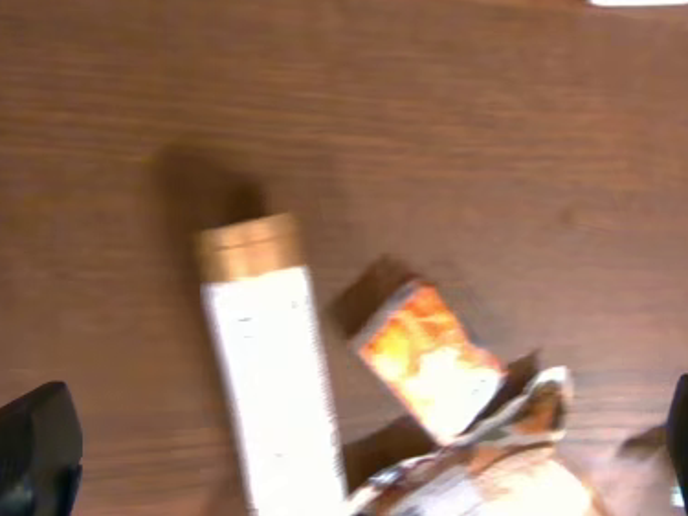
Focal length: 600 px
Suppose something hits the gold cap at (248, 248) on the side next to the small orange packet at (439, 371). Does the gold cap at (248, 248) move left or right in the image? left
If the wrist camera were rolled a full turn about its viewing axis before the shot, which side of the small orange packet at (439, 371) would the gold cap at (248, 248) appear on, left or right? left
